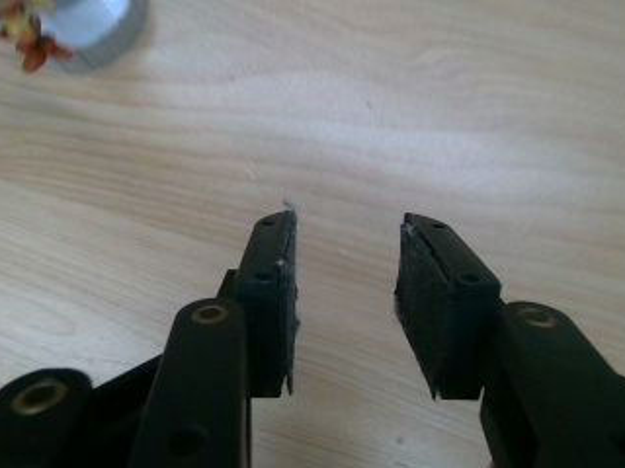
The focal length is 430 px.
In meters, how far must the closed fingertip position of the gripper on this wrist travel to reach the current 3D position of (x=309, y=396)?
0.08

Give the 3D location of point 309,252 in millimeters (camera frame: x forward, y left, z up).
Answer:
(174, 1, -8)

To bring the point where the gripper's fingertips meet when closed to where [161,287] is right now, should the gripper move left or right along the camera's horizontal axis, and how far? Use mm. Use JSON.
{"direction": "left", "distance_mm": 70}

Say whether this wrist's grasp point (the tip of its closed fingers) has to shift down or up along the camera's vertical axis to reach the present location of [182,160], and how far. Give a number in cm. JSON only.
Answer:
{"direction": "up", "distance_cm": 3.6}

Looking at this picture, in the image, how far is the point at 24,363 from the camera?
165 mm

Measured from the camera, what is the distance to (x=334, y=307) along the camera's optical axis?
6.83 inches

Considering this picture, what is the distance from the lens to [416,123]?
18.0 cm

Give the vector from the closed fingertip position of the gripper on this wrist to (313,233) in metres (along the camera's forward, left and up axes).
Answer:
(0.063, 0.009, 0.007)

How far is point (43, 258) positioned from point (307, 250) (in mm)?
105

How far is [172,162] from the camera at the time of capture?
0.569 ft

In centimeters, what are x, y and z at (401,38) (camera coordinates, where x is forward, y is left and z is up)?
(18.3, -3.8, 8.5)

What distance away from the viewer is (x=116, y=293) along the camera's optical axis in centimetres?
16.9

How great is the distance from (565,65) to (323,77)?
0.355 ft

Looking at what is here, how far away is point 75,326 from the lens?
167mm

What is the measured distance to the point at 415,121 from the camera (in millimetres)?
180

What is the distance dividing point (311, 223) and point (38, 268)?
11.0cm

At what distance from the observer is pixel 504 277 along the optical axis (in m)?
0.18

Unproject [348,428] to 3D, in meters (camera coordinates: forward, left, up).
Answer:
(0.170, -0.014, -0.078)

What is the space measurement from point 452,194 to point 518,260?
0.04 m

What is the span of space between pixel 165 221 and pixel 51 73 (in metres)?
0.08

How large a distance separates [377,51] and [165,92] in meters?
0.09

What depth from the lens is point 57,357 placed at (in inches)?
6.52
